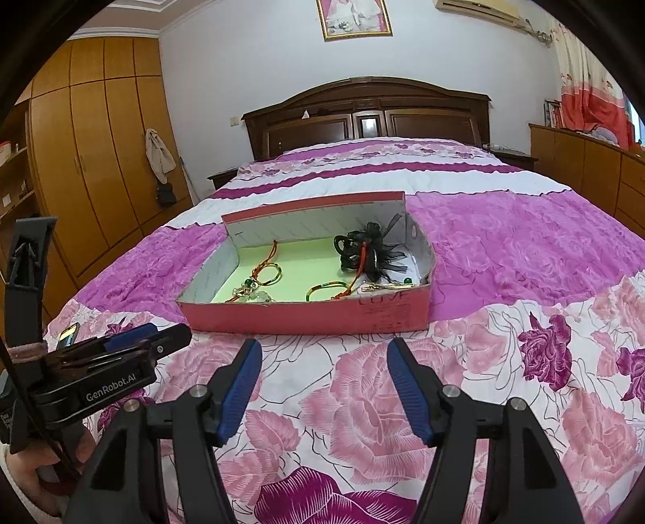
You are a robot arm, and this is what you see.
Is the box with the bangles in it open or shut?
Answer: The box is open, with its contents showing.
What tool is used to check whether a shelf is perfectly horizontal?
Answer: A spirit level
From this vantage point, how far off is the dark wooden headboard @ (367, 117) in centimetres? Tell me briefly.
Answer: 156.1 centimeters, roughly.
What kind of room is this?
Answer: A bedroom
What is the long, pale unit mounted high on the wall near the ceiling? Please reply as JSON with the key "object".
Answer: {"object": "air conditioner"}
